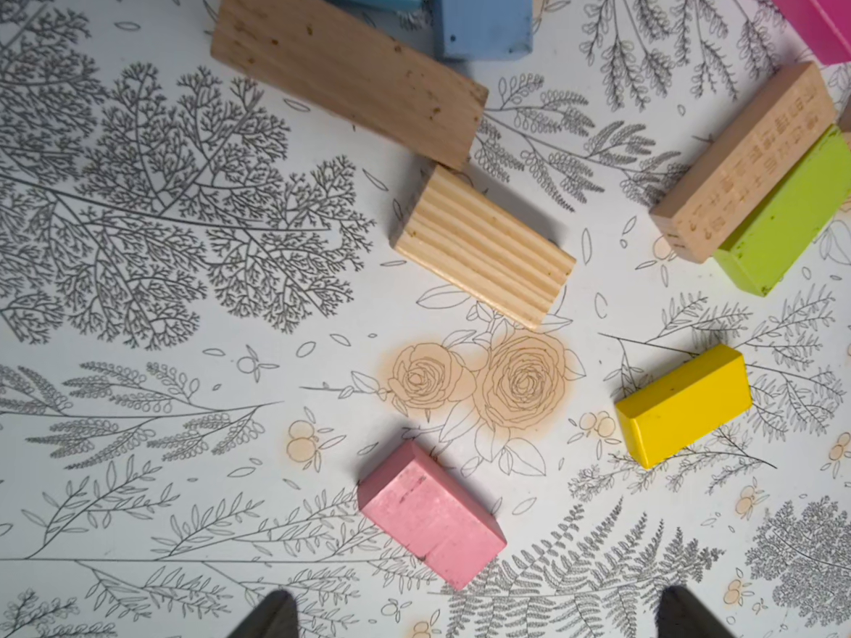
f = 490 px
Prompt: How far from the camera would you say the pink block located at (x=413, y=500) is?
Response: about 7.3 in

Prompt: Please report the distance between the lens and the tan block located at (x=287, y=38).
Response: about 5.2 in

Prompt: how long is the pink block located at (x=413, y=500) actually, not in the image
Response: about 2.4 in

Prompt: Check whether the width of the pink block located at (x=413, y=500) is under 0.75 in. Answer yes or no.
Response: no

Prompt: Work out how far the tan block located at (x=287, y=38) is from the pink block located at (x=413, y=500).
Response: about 5.8 in

